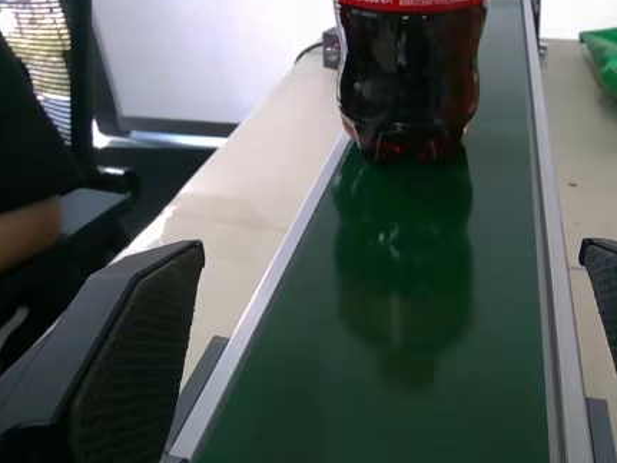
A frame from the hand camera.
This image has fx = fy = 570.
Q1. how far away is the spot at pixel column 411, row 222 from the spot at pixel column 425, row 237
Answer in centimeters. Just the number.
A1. 0.9

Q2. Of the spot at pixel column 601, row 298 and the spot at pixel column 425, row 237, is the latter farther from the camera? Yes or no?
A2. Yes

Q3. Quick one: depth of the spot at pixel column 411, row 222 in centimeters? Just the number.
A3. 19.2

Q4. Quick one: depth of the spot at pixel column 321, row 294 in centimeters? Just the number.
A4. 16.6

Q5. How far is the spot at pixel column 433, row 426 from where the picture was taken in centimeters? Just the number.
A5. 12.7

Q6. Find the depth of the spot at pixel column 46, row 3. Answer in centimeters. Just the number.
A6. 68.4

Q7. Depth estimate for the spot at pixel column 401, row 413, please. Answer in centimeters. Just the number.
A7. 13.1

